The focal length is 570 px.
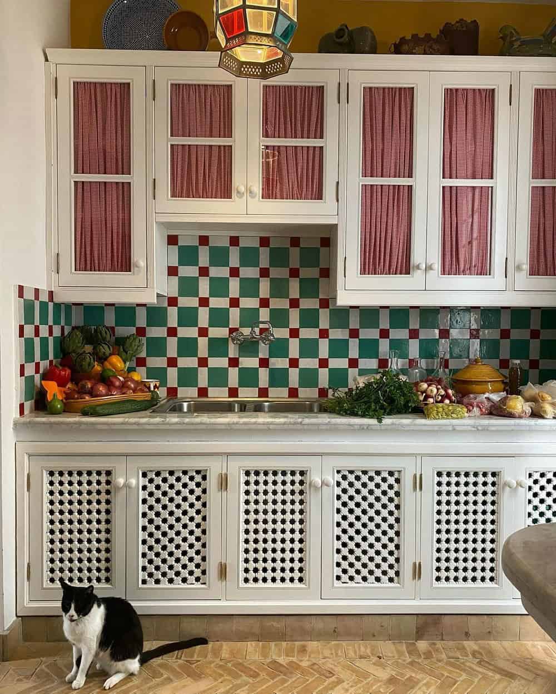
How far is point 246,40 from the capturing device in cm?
157

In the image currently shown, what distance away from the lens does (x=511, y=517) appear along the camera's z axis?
8.00 feet

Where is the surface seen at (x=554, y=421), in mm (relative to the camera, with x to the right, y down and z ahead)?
(1178, 319, 2428)

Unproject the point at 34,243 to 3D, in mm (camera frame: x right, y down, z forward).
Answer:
(-1060, -452, 2484)

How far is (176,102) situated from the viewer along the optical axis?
8.51ft

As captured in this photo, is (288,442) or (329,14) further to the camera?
(329,14)

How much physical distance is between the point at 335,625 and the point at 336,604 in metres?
0.11

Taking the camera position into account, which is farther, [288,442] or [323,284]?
[323,284]

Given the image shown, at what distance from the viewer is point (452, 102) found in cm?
262

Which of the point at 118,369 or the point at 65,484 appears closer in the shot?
the point at 65,484

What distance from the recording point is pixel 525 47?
2.69 metres

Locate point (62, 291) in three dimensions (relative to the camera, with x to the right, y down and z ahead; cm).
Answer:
(-100, -26, 263)

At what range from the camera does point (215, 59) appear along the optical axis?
8.41ft

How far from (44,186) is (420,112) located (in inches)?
68.9

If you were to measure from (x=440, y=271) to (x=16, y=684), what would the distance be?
2.44 metres

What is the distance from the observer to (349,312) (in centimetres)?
307

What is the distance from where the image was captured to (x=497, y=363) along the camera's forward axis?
10.2 feet

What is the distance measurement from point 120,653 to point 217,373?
1.40 metres

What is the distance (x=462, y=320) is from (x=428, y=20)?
159cm

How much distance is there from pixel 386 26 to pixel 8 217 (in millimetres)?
2143

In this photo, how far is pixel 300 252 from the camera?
3041 millimetres
